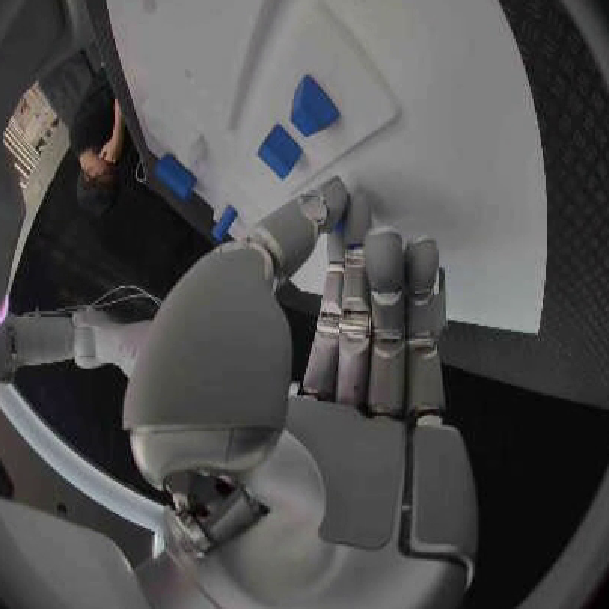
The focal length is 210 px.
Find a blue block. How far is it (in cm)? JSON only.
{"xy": [312, 110], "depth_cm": 7.5}
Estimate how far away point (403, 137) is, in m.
0.08
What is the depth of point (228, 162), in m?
0.19
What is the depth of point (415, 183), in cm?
9.5
